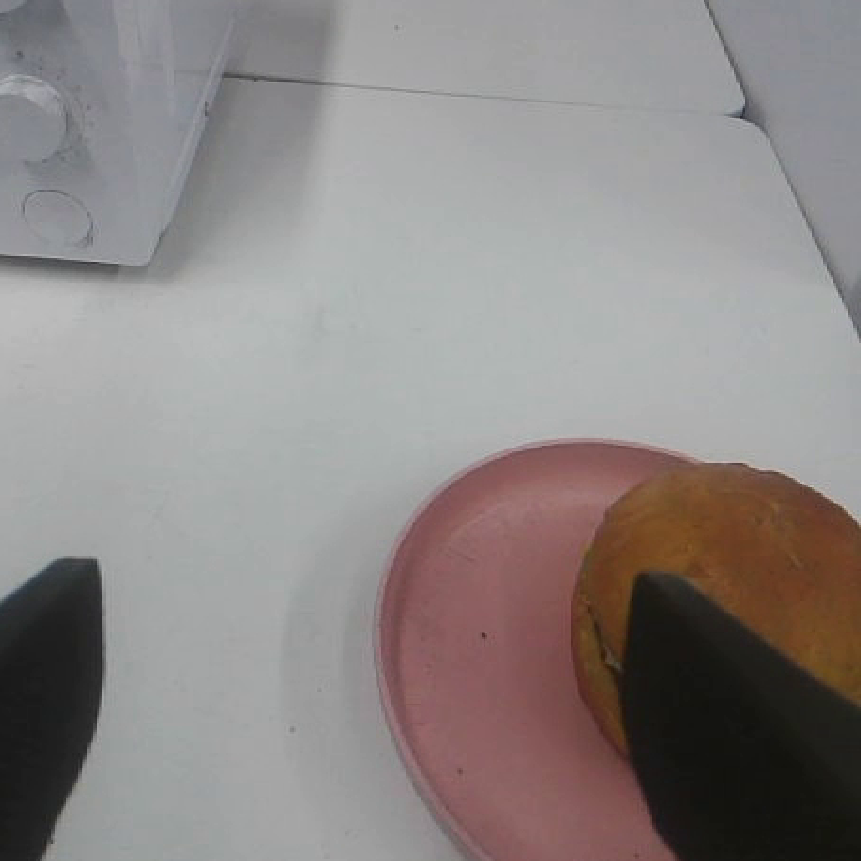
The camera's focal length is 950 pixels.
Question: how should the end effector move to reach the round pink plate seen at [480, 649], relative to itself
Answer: Getting the fingertips onto the round pink plate seen at [480, 649] requires moving 0.047 meters to the right, 0.166 meters down and 0.219 meters forward.

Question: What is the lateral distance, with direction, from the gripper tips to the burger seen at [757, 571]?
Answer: The lateral shift required before the jaws line up with the burger seen at [757, 571] is 0.124 meters to the right.

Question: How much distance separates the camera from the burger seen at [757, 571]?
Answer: The burger seen at [757, 571] is at a depth of 0.302 meters.

